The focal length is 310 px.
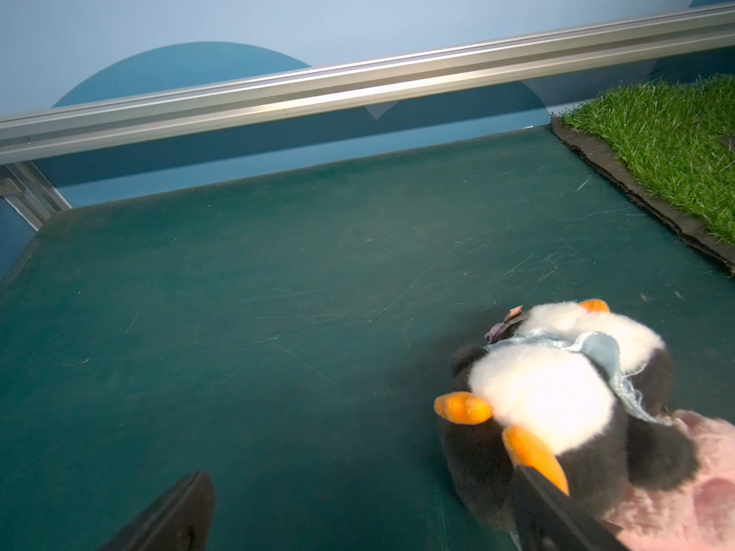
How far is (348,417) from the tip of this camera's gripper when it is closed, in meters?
0.083

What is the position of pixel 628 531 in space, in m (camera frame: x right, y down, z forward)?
(0.098, 0.090, 0.112)

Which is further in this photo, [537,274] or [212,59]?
[212,59]

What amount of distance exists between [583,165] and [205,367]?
369 mm

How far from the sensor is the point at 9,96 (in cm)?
31.7

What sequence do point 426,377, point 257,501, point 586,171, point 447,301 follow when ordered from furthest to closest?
point 586,171 > point 447,301 > point 426,377 > point 257,501

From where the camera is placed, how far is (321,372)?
191 mm

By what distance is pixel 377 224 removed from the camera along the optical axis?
276 millimetres

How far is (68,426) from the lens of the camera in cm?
18.2

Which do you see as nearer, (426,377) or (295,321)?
(426,377)

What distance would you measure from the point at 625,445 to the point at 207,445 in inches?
7.61

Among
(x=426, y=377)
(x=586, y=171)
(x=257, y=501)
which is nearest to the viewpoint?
(x=257, y=501)

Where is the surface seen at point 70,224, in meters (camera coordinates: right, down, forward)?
(-0.307, -0.049, 0.316)

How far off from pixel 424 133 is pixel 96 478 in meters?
0.407

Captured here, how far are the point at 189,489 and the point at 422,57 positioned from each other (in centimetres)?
36.6

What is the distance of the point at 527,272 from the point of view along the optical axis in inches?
8.99

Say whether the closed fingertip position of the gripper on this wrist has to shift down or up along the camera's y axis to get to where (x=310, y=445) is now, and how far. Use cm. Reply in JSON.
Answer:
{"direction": "down", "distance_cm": 3.2}

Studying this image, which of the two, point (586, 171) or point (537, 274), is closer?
point (537, 274)

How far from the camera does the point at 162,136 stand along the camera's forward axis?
1.026 feet

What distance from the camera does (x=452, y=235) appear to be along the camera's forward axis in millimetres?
258

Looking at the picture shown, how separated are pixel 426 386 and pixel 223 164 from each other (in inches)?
12.96

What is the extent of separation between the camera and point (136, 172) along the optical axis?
0.363 metres

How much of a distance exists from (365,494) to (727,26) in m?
0.527

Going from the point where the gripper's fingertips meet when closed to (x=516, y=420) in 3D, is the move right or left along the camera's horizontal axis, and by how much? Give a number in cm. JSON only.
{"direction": "right", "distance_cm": 5.1}

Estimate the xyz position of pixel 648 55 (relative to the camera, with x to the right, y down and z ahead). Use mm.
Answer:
(292, -213, 336)

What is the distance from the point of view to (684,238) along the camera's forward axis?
0.238 m

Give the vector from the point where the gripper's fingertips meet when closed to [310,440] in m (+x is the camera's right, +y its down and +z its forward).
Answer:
(-0.030, 0.030, 0.073)
